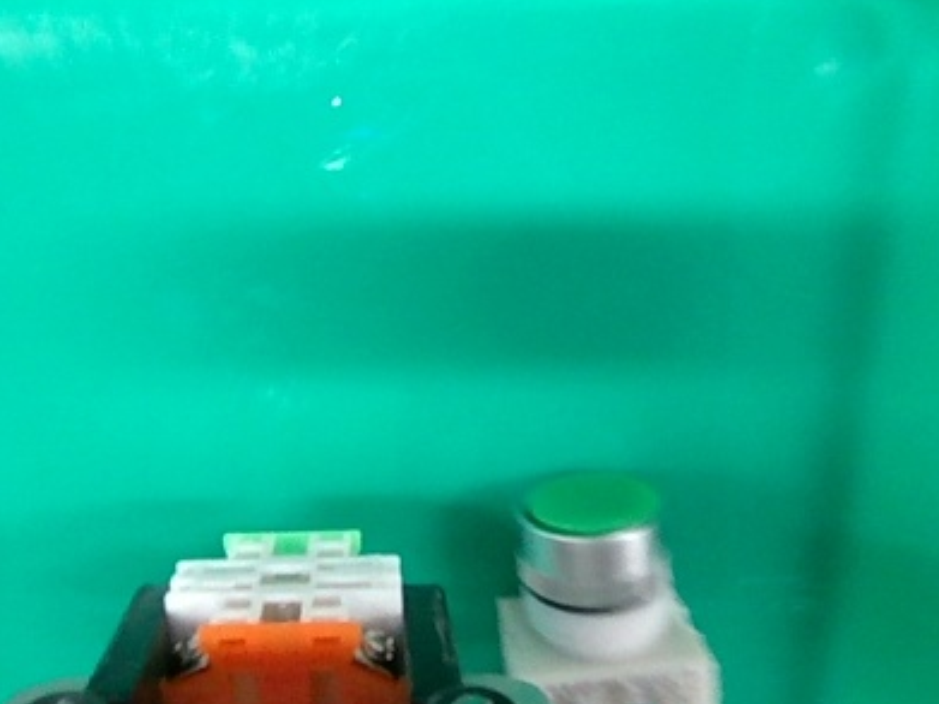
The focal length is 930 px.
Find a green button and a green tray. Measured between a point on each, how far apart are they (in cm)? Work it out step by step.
Green button: pixel (579, 503), depth ~ 18.0 cm
Green tray: pixel (94, 183), depth ~ 18.0 cm
Gap across the image ~ 11.2 cm
Depth gap = 18.0 - 18.0 = 0.0 cm
Distance = sqrt(gap across the image**2 + depth gap**2) = sqrt(11.2**2 + 0.0**2) = 11.2 cm
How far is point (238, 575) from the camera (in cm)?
15.0
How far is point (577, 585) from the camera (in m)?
0.171
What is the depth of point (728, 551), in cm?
19.4
